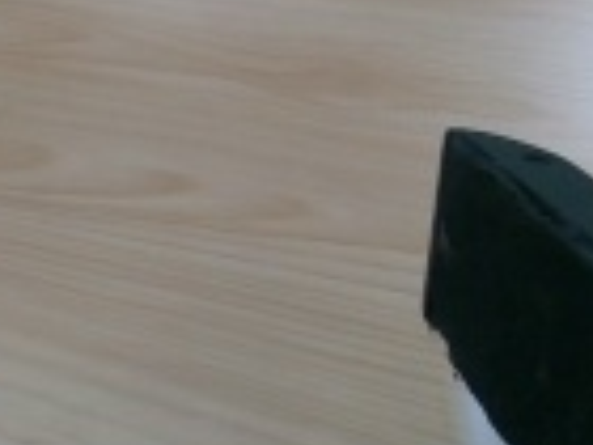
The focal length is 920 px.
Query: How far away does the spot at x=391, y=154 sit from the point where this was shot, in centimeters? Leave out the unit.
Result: 29.3
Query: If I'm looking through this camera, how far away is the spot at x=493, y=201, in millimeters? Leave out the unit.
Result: 94
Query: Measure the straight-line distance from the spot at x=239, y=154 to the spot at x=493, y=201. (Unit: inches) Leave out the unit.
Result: 8.1
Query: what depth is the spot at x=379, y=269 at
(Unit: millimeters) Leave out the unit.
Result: 263
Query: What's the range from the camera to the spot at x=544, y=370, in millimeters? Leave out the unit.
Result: 88
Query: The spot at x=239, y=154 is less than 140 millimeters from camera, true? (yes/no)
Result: no
